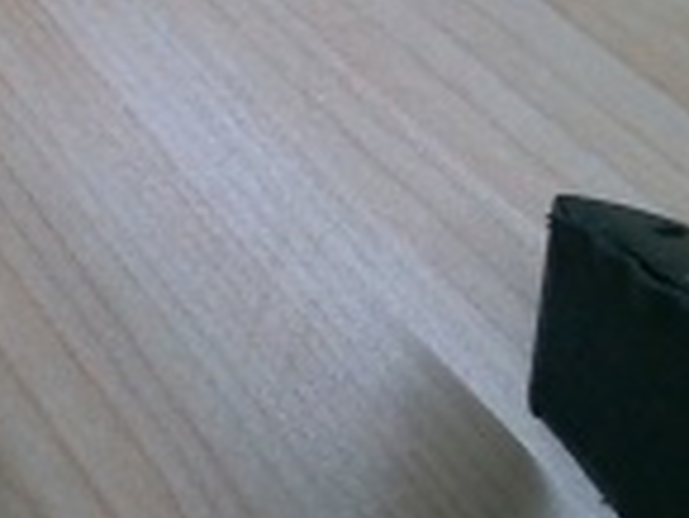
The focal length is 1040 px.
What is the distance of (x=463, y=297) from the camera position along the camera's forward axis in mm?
124

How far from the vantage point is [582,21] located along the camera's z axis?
147 millimetres

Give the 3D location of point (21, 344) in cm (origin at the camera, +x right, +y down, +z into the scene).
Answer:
(-3.5, 0.9, 10.7)

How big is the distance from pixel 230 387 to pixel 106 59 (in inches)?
1.77

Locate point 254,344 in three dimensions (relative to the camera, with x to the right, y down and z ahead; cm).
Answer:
(-1.0, 0.9, 11.5)

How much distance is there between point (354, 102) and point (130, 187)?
0.103 ft

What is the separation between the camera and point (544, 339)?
104mm

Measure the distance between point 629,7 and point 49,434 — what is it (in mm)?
98

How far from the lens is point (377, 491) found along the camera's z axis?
0.111 meters

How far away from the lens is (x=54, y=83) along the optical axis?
12.3 cm

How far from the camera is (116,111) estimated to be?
12.3cm

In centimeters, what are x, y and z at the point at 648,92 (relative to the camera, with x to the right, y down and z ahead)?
(3.8, -2.2, 14.4)

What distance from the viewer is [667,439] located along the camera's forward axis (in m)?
0.083

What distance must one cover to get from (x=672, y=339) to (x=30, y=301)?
6.4cm

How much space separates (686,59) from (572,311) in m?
0.069

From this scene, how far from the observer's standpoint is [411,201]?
128 millimetres

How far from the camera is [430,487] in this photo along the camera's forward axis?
0.369ft
